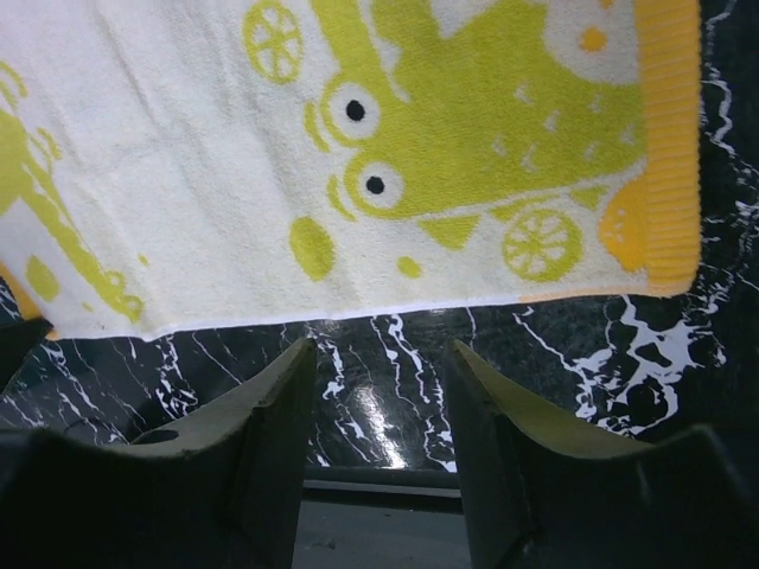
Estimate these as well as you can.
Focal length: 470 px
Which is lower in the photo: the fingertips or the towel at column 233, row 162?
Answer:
The fingertips
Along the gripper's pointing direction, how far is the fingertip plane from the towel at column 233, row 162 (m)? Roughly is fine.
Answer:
0.13 meters
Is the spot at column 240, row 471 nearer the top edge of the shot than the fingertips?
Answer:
No
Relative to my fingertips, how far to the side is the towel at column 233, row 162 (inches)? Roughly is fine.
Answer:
Left 3 inches
